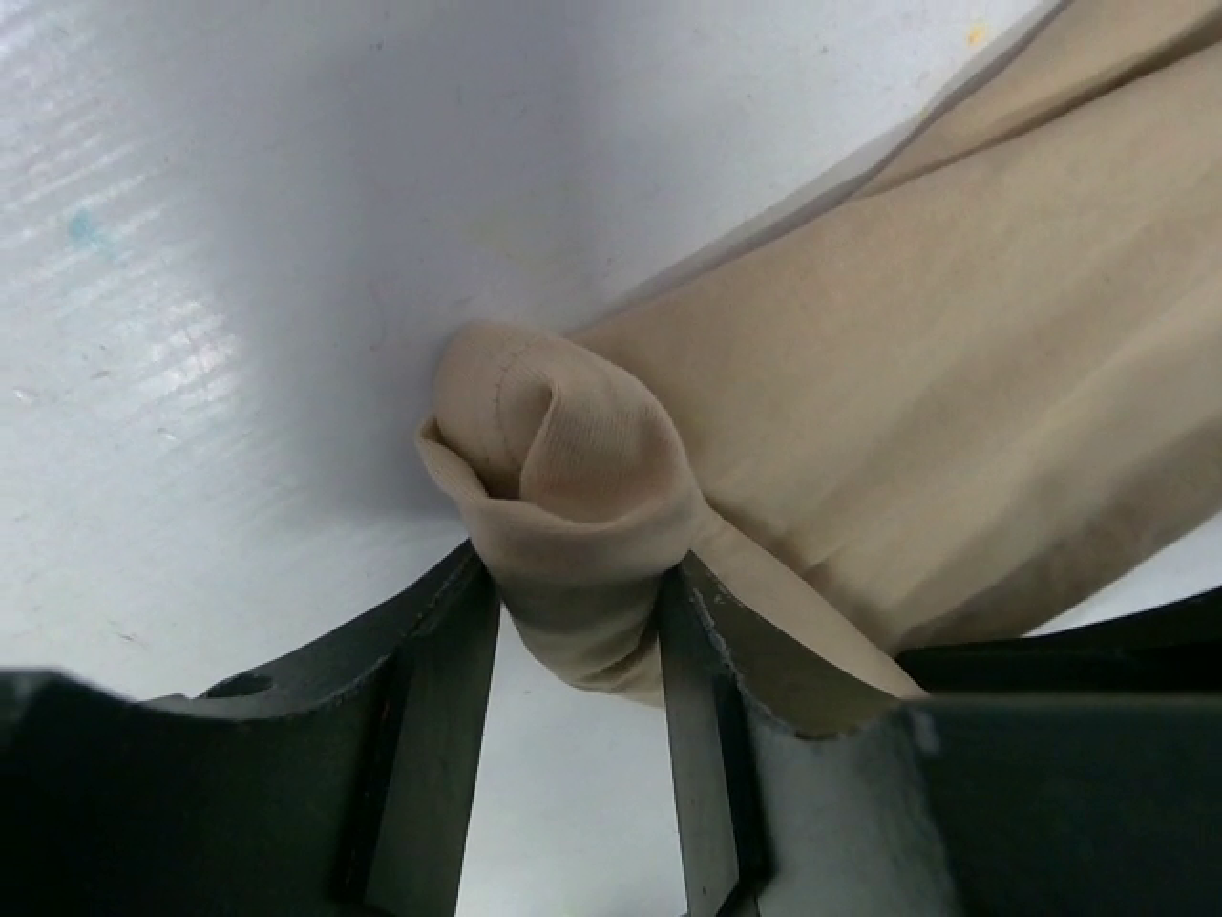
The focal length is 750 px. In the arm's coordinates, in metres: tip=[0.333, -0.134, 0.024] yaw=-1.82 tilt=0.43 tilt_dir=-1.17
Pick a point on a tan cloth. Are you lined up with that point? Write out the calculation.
Tan cloth: pixel (919, 421)
Going straight down, the gripper lands at: (578, 552)
Offset right in the picture ≈ 0.080 m
Offset up in the picture ≈ 0.012 m
Picture right, in the arm's axes = (cos(yaw), sin(yaw)) = (cos(-1.82), sin(-1.82)) = (-0.247, -0.969)
Picture up, in the arm's axes = (-sin(yaw), cos(yaw)) = (0.969, -0.247)
Move = offset right · picture right + offset up · picture up = 0.080 · (-0.247, -0.969) + 0.012 · (0.969, -0.247) = (-0.008, -0.080) m
Goal = tip + move = (0.333, -0.134) + (-0.008, -0.080) = (0.325, -0.214) m
Distance to move = √((-0.008)² + (-0.080)²) = 0.080 m
Lined up (within 0.02 m)? 0.080 ≥ 0.02, so no
